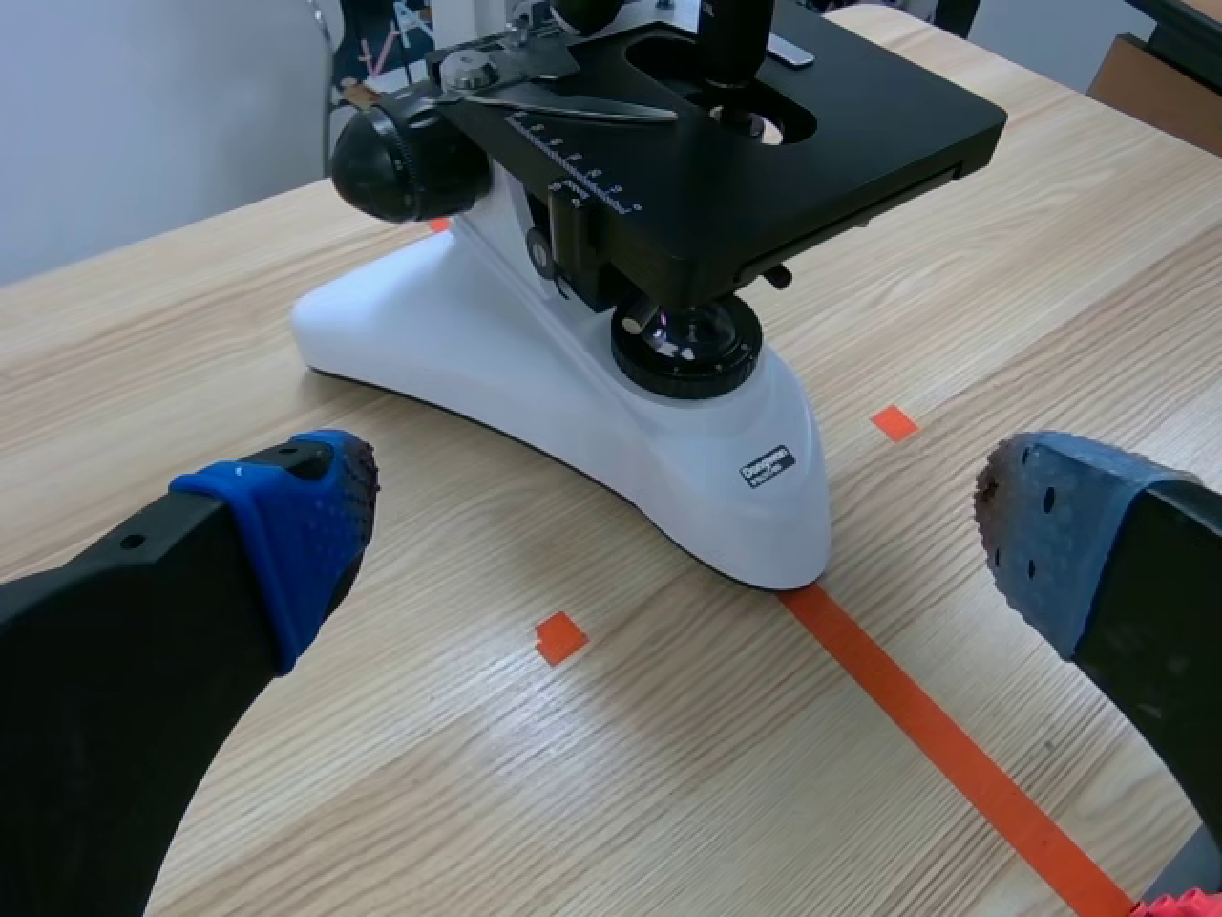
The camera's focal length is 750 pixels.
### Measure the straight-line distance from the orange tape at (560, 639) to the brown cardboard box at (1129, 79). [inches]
About 38.0 inches

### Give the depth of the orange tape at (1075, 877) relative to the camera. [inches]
About 10.7 inches

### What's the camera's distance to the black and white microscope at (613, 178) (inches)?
About 8.4 inches

